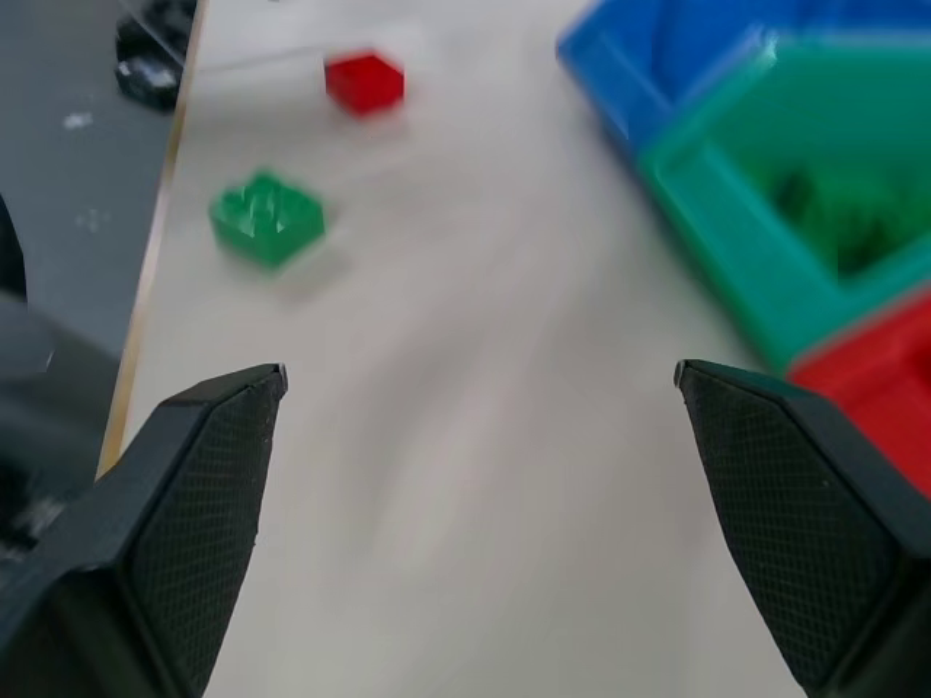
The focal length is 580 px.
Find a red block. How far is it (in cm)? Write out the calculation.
Location: (364, 83)
Opposite edges: (326, 90), (404, 77)
Apparent span = √((404 - 326)² + (90 - 77)²) = 79 px
Actual span ≈ 4.4 cm
Distance from the camera = focal length · actual span / apparent span = 580 · 4.4 / 79 = 32.3 cm
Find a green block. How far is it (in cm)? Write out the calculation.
Location: (266, 218)
Opposite edges: (222, 195), (310, 242)
Apparent span = √((310 - 222)² + (242 - 195)²) = 100 px
Actual span ≈ 3.7 cm
Distance from the camera = focal length · actual span / apparent span = 580 · 3.7 / 100 = 21.5 cm
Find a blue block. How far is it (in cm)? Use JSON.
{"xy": [645, 47], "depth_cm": 31.9}
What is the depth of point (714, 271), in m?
0.207
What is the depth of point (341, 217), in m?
0.260
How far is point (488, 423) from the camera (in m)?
0.189
